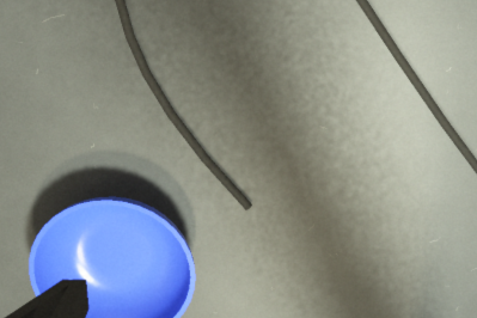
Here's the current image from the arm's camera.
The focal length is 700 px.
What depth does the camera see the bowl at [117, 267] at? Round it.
0.45 m
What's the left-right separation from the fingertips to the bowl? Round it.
left: 0.11 m
